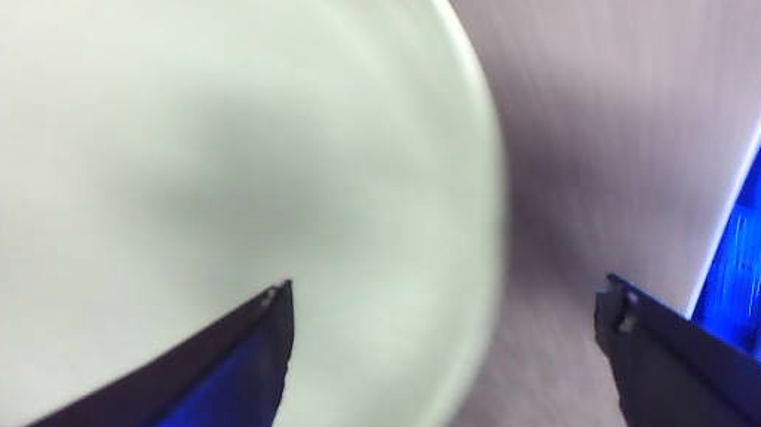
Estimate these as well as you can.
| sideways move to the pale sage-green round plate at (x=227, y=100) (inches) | 3 left |
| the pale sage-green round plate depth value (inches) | 8 |
